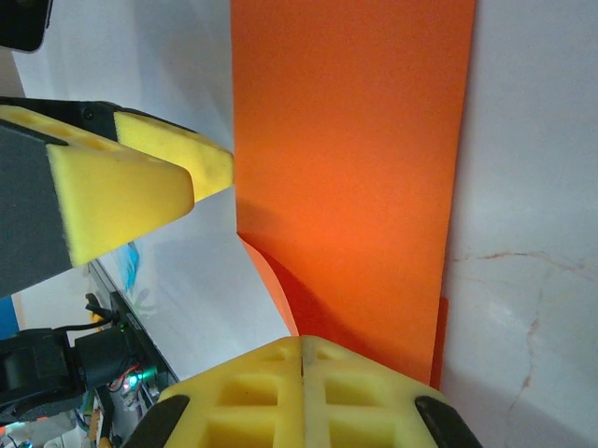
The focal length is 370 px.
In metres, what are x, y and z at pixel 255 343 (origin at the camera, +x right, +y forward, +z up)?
(-0.024, 0.215, -0.070)

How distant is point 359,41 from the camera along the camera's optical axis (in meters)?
0.115

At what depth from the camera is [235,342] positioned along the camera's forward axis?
23.6cm

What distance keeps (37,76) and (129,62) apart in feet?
1.269

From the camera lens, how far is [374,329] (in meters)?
0.130

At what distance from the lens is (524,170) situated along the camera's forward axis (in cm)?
8.8

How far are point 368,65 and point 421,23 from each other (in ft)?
0.065

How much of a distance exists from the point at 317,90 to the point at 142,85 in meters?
0.213

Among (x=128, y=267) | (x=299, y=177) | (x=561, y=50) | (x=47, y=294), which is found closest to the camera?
(x=561, y=50)

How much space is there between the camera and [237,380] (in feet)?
0.234

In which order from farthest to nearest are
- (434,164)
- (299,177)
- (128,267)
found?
(128,267)
(299,177)
(434,164)

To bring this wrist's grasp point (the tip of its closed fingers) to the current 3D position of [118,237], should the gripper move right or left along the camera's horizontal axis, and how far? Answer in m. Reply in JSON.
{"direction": "left", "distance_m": 0.055}

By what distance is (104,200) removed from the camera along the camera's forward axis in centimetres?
10.5

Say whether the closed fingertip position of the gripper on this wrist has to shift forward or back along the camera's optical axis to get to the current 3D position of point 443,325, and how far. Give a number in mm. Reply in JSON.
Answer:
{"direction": "forward", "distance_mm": 19}

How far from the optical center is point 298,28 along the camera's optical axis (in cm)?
13.3

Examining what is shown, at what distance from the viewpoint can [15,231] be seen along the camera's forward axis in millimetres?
102

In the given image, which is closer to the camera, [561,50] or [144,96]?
[561,50]

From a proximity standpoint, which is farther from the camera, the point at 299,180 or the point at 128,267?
the point at 128,267

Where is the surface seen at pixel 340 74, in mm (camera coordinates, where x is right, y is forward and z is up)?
(15, 123, 50)

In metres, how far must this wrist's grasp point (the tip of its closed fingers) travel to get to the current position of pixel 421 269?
0.046

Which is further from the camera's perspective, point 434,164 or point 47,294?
point 47,294

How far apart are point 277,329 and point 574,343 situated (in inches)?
5.23

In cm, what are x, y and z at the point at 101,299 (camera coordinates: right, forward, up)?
(-33.4, 62.3, -12.9)

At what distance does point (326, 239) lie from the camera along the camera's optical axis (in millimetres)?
140

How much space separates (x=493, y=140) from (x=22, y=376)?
453 mm

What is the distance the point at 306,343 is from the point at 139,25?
282 millimetres

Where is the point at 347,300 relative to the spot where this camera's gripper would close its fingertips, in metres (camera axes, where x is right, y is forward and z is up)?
(0.017, 0.044, 0.005)
